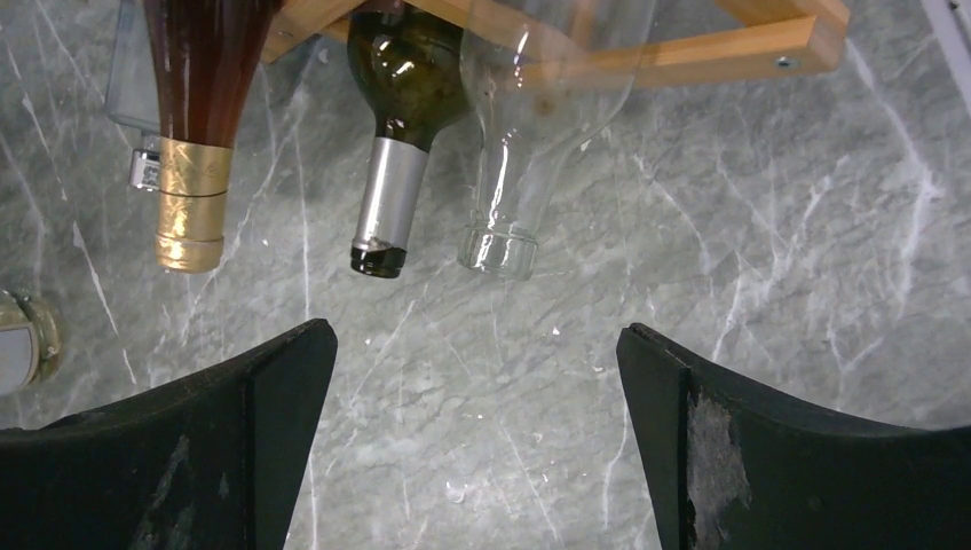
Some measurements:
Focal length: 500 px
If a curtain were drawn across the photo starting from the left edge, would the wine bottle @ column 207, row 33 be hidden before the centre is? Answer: Yes
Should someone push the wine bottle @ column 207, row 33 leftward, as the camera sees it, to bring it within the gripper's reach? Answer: No
